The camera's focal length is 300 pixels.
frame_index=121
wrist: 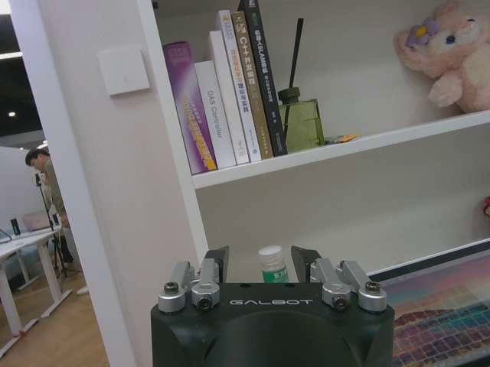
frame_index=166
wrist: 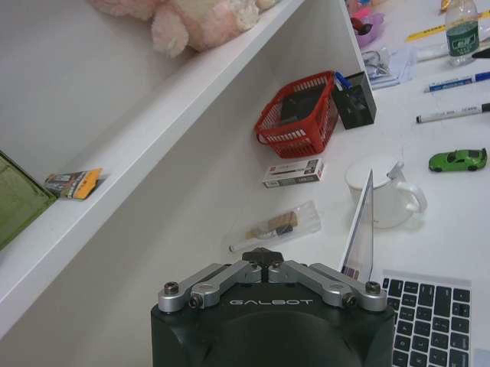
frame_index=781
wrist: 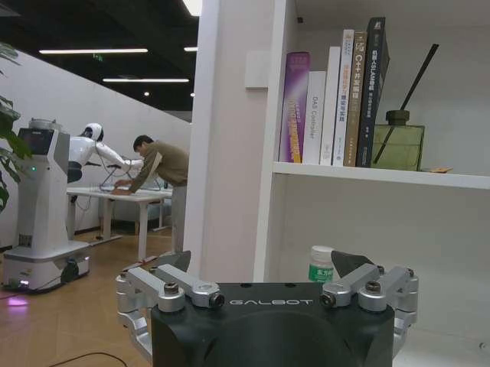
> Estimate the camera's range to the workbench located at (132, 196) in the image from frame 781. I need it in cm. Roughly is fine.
298 centimetres
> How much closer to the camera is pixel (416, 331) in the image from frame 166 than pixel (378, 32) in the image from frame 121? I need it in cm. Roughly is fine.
35 centimetres
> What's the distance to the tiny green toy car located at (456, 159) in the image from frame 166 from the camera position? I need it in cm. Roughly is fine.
50 centimetres
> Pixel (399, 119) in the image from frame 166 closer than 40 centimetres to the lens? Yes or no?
No
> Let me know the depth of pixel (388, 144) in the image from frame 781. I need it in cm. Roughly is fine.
57 centimetres
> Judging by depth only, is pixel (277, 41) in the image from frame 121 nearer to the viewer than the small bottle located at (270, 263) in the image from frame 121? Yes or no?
No
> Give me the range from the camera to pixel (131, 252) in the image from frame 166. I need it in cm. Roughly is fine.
52 centimetres
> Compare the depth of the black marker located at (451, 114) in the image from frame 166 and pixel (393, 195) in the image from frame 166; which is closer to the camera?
Pixel (393, 195) in the image from frame 166
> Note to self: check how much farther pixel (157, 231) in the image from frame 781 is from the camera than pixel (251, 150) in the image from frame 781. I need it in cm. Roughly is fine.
380 centimetres
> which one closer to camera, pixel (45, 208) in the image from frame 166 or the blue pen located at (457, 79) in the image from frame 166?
Pixel (45, 208) in the image from frame 166
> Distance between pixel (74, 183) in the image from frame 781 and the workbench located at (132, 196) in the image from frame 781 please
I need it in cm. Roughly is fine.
113 centimetres
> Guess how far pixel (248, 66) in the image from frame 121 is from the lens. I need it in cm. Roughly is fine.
48 centimetres
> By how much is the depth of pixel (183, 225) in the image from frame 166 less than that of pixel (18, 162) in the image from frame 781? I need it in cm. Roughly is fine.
167 centimetres
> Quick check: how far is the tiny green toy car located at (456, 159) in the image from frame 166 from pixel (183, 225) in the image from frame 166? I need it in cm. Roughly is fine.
51 centimetres
